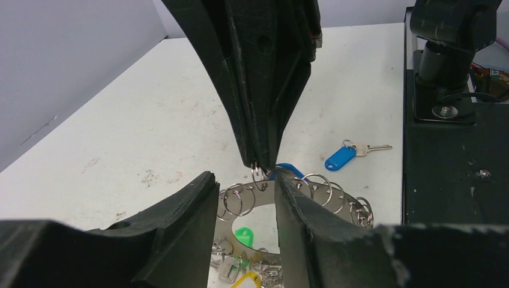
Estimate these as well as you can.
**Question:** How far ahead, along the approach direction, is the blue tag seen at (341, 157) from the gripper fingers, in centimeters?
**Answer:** 12.8 cm or so.

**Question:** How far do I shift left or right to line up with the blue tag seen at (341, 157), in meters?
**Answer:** It comes to 0.122 m to the right.

